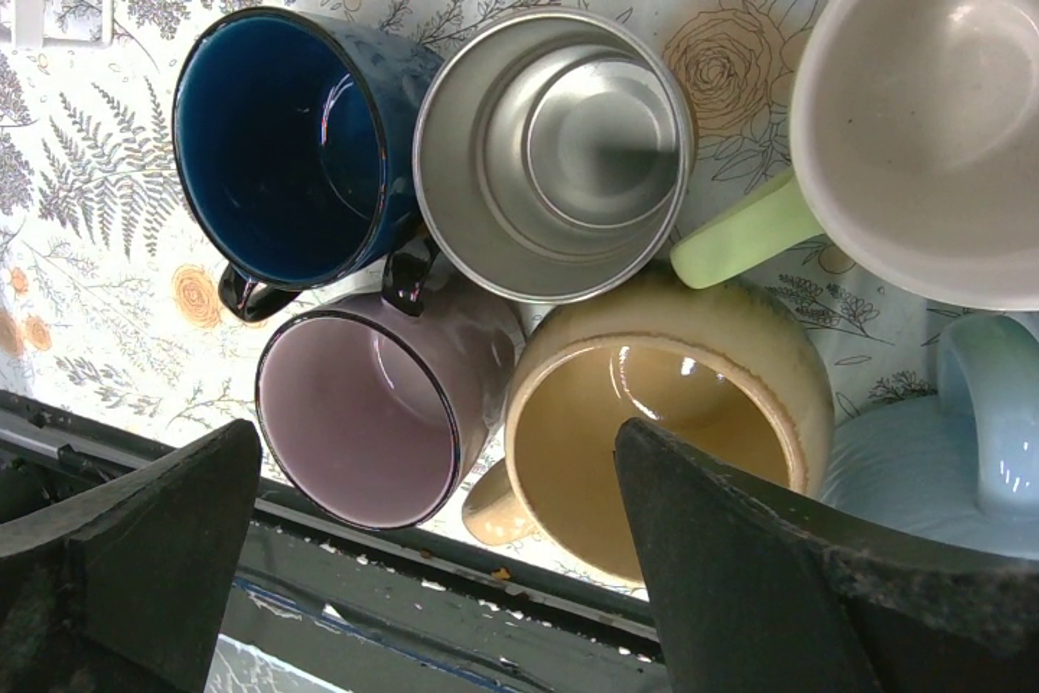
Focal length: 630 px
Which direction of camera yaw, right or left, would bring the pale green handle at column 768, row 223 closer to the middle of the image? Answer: right
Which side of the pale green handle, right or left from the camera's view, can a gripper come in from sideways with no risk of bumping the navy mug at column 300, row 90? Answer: right
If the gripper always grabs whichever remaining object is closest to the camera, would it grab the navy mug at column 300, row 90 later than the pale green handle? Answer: yes
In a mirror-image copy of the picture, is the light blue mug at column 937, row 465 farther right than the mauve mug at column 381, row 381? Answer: no
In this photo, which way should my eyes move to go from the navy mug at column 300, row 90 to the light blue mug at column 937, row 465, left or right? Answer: right
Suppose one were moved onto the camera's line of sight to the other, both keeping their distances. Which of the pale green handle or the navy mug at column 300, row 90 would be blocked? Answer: the navy mug
